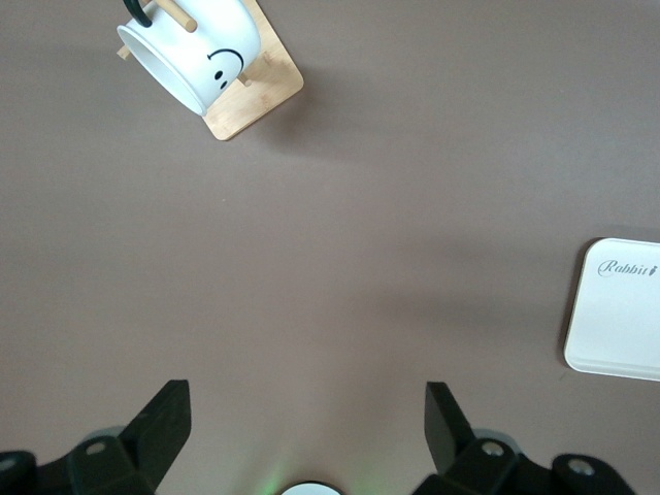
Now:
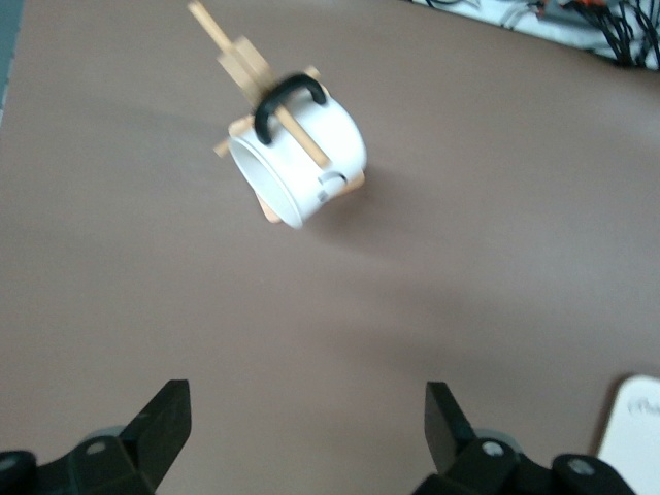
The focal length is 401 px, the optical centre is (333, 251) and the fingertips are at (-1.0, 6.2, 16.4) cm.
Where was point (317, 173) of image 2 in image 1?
[203, 50]
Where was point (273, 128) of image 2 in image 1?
[151, 9]
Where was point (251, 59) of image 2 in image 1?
out of view
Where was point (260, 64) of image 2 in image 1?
out of view
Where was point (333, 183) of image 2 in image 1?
[226, 60]
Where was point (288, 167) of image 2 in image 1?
[172, 48]
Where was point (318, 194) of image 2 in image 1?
[215, 75]
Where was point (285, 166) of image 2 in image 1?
[169, 47]
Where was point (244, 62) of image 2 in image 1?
out of view
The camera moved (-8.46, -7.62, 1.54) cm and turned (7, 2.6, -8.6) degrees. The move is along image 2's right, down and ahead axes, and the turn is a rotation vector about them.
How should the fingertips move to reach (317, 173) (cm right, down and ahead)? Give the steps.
Match in image 1: (203, 50)
Lens distortion: small
With the camera's turn undone = (203, 50) rotated by (-7, -2.6, 8.6) degrees = (217, 88)
Parallax in x = 217 - 317 = -100 px
Pixels from centre = 217 - 333 = -116 px
Depth = (focal length * move right - pixels from centre * move ahead) / parallax = (401 * (-8.46) - (-116) * 1.54) / (-100) = (-3392.46 - (-178.64)) / (-100) = -3213.82 / (-100) = 32.1 cm
Right of the camera = (x - centre x) * depth / focal length = (317 - 333) * 32.1 / 401 = -1.3 cm
Down from the camera = (y - centre y) * depth / focal length = (173 - 251) * 32.1 / 401 = -6.2 cm
From the fingertips = (right, down, depth) - fingertips = (-1.3, -6.2, 32.1) - (-1.0, 6.2, 16.4) = (-0.3, -12.4, 15.7) cm
Between the fingers? no
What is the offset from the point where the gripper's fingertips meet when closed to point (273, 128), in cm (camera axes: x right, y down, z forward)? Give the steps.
Match in image 1: (151, 9)
Lens distortion: small
With the camera's turn undone = (151, 9) rotated by (-7, -2.6, 8.6) degrees = (175, 44)
Parallax in x = 175 - 273 = -98 px
Pixels from centre = 175 - 333 = -158 px
Depth = (focal length * move right - pixels from centre * move ahead) / parallax = (401 * (-8.46) - (-158) * 1.54) / (-98) = (-3392.46 - (-243.32)) / (-98) = -3149.14 / (-98) = 32.1 cm
Right of the camera = (x - centre x) * depth / focal length = (273 - 333) * 32.1 / 401 = -4.8 cm
Down from the camera = (y - centre y) * depth / focal length = (128 - 251) * 32.1 / 401 = -9.8 cm
From the fingertips = (right, down, depth) - fingertips = (-4.8, -9.8, 32.1) - (-1.0, 6.2, 16.4) = (-3.8, -16.0, 15.7) cm
Between the fingers? no
